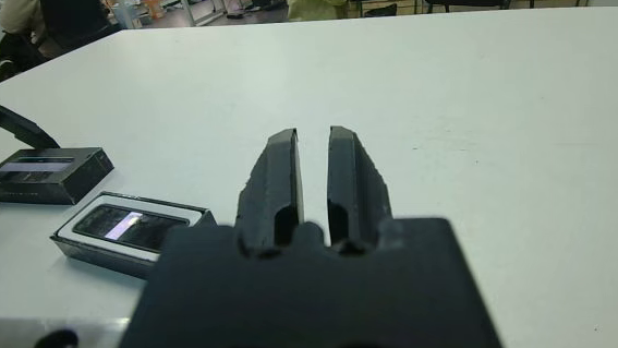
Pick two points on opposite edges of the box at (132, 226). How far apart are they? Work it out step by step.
Actual span ≈ 5.6 cm
Edge pixels: (123, 273), (138, 197)
Span in pixels = √((138 − 123)² + (273 − 197)²) = 77 px
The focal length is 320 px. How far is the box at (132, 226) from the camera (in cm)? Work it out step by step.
Distance from the camera = focal length × actual span ÷ span in pixels = 320 × 5.6 ÷ 77 = 23.3 cm
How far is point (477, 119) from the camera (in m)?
0.301
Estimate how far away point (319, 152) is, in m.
0.295
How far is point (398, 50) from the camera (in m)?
0.482
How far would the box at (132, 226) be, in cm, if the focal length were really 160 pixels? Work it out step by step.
Distance from the camera = focal length × actual span ÷ span in pixels = 160 × 5.6 ÷ 77 = 11.6 cm
